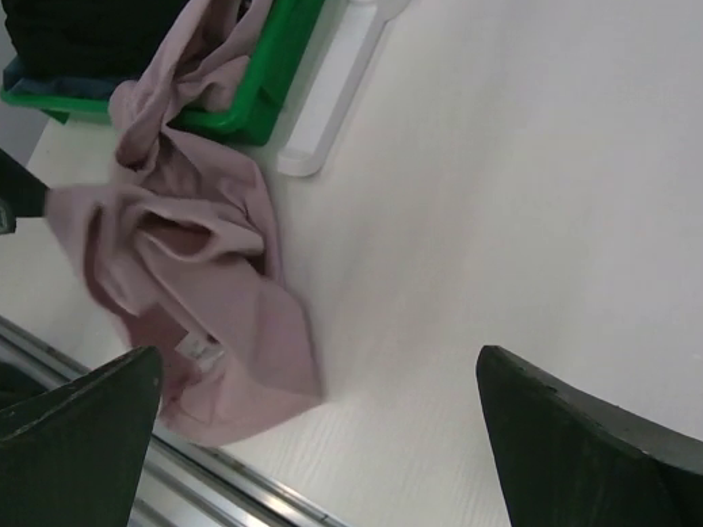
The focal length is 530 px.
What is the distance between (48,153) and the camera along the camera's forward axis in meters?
0.632

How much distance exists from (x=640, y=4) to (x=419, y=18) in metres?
0.164

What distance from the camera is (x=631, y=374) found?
0.307m

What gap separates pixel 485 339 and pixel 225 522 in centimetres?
23.3

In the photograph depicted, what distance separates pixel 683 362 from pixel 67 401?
31.5 centimetres

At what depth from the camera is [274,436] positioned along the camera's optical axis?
38.7 centimetres

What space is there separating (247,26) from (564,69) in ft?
0.815

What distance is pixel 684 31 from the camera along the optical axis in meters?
0.357

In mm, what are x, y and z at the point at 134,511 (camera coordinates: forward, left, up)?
(417, 177, -203)

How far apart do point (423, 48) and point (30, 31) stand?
40.4 cm

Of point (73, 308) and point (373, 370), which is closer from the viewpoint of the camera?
point (373, 370)

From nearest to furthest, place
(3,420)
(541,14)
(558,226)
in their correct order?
(3,420) → (558,226) → (541,14)

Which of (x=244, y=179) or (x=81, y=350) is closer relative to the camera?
(x=244, y=179)

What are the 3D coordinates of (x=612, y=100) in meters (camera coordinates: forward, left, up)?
(0.362, -0.174, 0.108)

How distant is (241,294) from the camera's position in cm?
38.2

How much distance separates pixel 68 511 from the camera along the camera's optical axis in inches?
3.58

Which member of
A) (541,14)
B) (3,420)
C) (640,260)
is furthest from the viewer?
(541,14)

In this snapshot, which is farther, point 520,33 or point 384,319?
point 520,33

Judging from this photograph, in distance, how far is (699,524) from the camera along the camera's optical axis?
63mm

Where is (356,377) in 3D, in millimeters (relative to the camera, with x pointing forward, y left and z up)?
(375, -4, -81)

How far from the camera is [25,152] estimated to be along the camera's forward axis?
69.0 cm

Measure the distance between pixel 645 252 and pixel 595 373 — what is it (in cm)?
7.9

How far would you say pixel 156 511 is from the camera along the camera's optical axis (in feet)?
1.340
